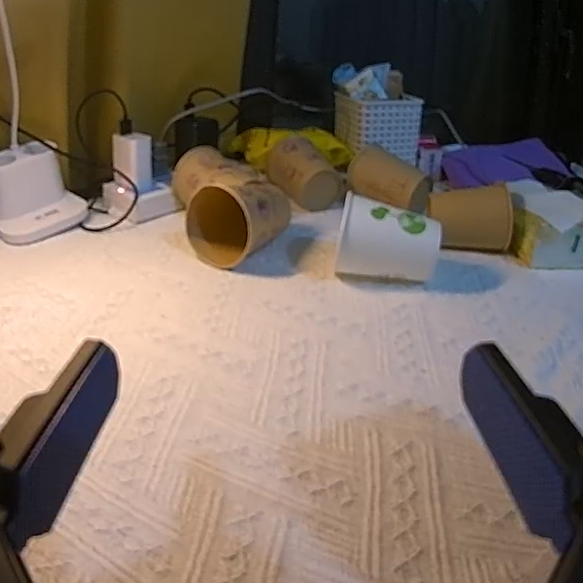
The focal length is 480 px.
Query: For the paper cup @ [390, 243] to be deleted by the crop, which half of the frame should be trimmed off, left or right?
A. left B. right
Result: B. right
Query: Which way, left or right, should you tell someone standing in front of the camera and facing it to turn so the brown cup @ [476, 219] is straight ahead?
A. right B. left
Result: B. left
